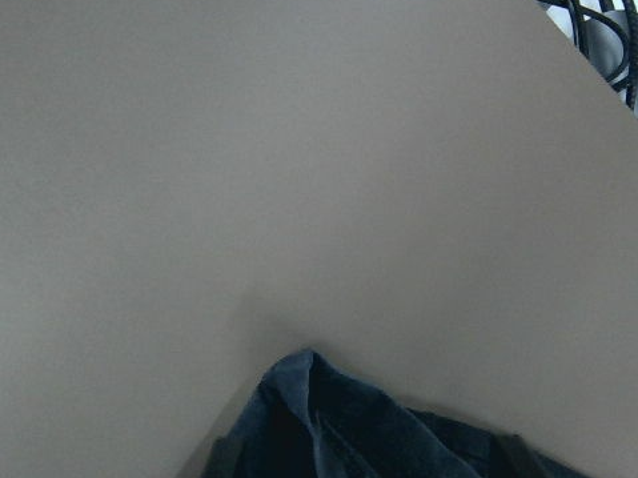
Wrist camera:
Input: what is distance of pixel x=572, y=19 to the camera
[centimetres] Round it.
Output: 39
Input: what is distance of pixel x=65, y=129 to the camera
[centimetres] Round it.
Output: 23
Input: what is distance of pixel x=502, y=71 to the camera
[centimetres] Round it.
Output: 32
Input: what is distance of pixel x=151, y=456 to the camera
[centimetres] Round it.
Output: 22
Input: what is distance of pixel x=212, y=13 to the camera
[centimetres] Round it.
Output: 26
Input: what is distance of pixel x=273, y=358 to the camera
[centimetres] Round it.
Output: 24
